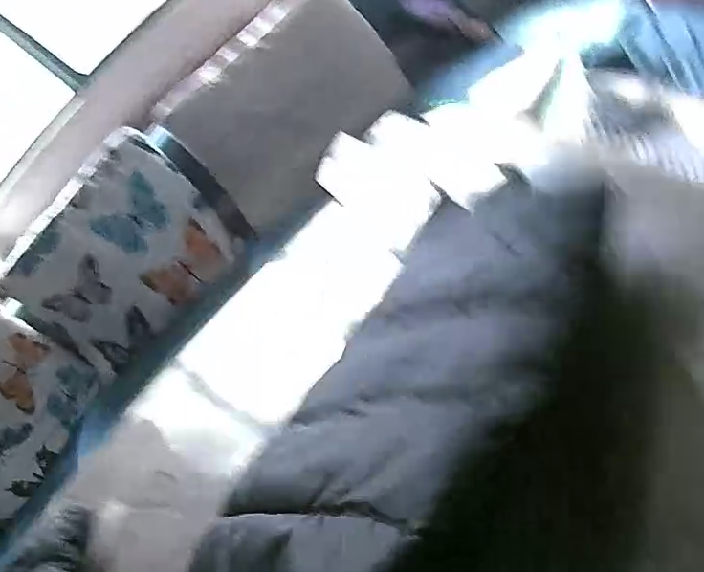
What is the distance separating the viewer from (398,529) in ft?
0.381

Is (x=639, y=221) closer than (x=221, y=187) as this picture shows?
Yes

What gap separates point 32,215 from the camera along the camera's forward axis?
86.02 inches

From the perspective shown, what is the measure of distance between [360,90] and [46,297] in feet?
3.530

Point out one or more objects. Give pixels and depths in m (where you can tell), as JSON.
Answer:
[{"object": "plain grey cushion", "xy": [293, 100], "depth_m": 1.566}, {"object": "black puffer jacket sleeve", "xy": [428, 376]}]

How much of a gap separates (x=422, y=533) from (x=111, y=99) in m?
2.396

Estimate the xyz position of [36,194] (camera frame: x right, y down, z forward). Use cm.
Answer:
(-126.0, -44.2, 217.0)

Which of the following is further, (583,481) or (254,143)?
(254,143)

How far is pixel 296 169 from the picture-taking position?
62.95 inches

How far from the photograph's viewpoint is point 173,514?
336 millimetres

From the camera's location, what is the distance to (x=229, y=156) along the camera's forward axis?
1601mm

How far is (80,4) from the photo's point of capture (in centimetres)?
208.2

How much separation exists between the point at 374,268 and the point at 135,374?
1.310m

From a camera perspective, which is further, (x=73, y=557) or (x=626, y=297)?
(x=73, y=557)

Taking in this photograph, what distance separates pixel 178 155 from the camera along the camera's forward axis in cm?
162.9

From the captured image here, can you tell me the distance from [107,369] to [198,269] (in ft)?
1.389

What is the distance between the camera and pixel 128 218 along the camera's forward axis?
1.570 m

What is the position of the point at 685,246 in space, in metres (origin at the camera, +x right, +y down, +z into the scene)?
(0.160, -0.028, 0.253)
